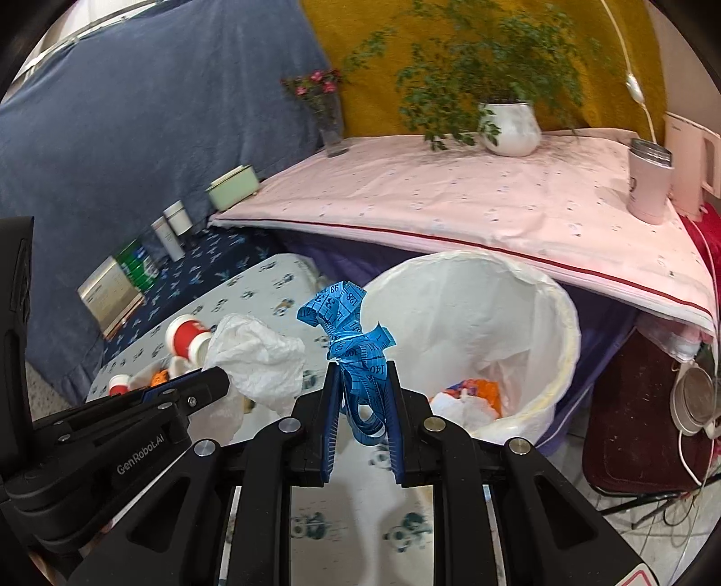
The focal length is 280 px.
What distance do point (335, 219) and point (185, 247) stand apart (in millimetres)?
835

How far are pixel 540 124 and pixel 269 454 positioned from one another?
3.204 ft

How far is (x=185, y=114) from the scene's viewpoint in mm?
729

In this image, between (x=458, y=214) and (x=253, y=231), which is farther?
(x=253, y=231)

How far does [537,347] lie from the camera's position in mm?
282

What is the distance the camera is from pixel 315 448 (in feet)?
0.228

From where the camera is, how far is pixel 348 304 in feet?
0.406

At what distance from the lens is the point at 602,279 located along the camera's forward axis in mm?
221

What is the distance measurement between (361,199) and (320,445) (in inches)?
19.48

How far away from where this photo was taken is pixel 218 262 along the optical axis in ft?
2.501

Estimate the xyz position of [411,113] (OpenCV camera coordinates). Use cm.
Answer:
(12.6, -48.3, 58.8)

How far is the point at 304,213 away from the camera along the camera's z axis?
0.553 meters

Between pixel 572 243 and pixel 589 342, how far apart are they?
0.333 meters

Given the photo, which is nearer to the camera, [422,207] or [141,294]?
[422,207]

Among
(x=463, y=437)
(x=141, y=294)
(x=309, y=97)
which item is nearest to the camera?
(x=463, y=437)

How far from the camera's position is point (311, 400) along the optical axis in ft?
0.301

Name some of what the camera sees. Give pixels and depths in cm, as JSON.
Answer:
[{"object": "white-lined bin", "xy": [477, 325], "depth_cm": 39.9}, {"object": "bundled blue tape measure", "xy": [349, 325], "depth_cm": 12.0}]

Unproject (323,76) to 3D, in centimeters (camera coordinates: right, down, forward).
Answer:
(-15.2, -87.9, 81.3)
